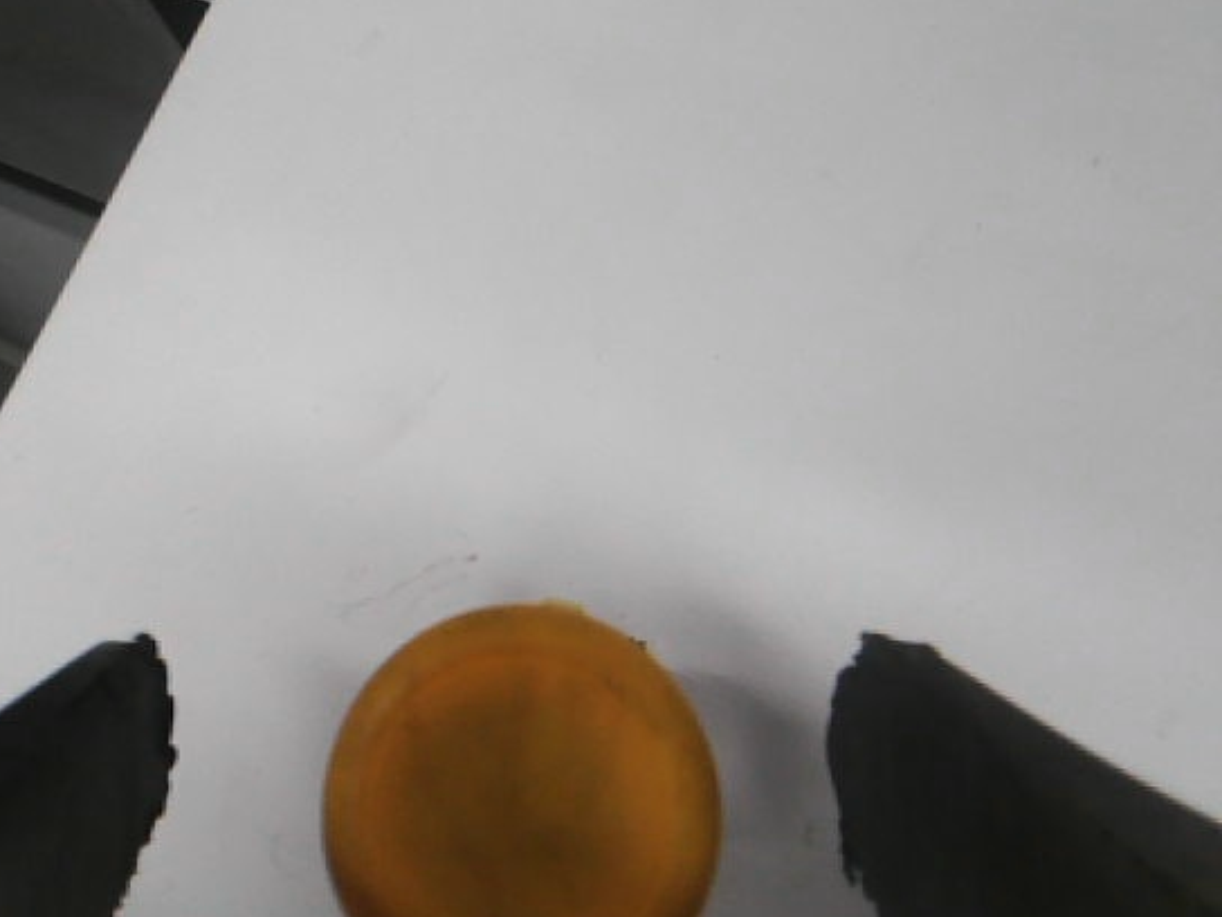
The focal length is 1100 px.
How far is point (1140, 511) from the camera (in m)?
0.177
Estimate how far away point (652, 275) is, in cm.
19.4
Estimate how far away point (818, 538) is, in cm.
18.1
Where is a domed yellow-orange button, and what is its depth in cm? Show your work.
Pixel: (520, 796)
Endpoints: (325, 840), (718, 791)
Span in pixels = √((718 - 325)² + (840 - 791)²) = 396 px
Actual span ≈ 3.8 cm
Depth = focal length · actual span / span in pixels = 1100 · 3.8 / 396 = 10.6 cm
